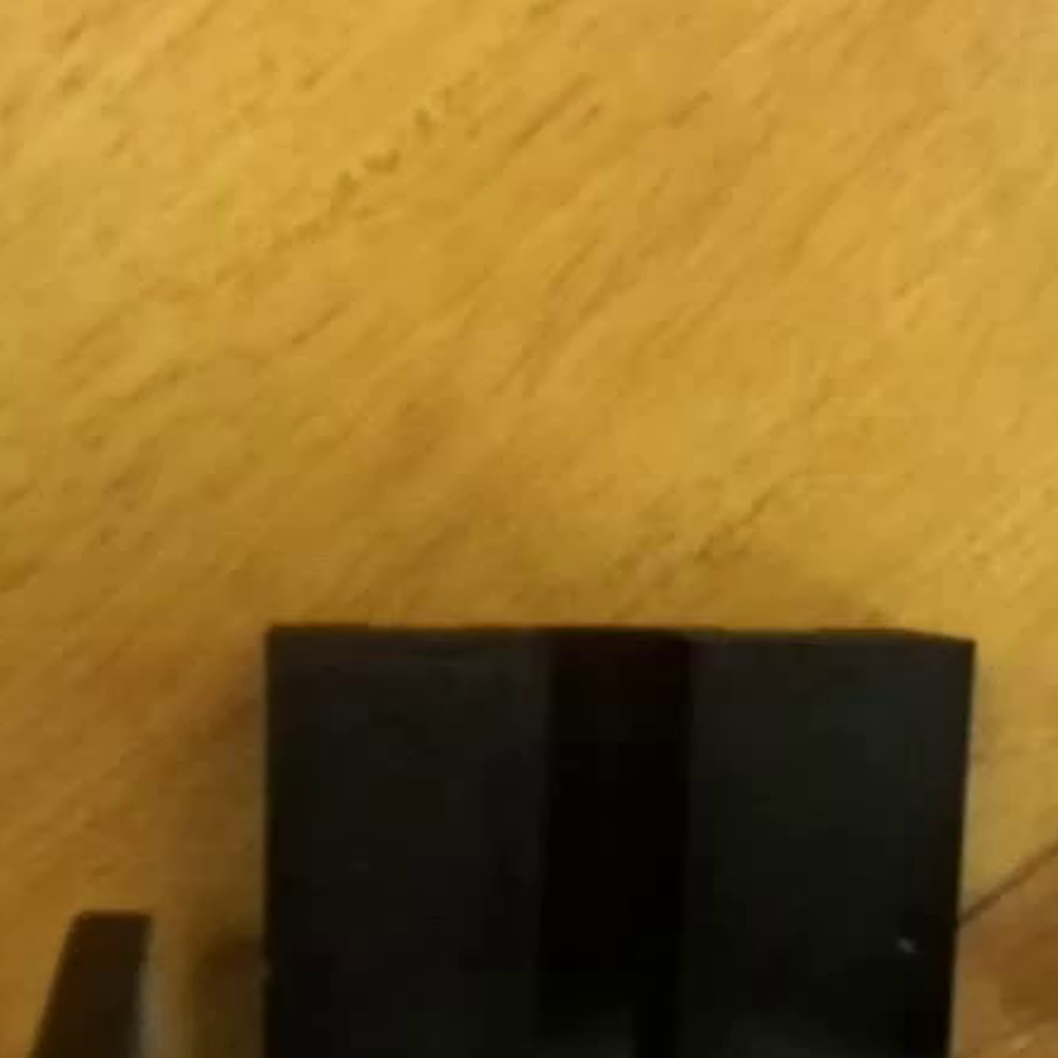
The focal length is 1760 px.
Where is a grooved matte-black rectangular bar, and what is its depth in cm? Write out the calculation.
Position in the image: (616, 827)
Endpoints: (268, 997), (947, 1008)
Size in the image = √((947 - 268)² + (1008 - 997)²) = 679 px
Physical size ≈ 6.1 cm
Distance = focal length · physical size / size in the image = 1760 · 6.1 / 679 = 15.8 cm
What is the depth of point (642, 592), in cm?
17.0
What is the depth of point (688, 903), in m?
0.156
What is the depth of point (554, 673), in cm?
15.8
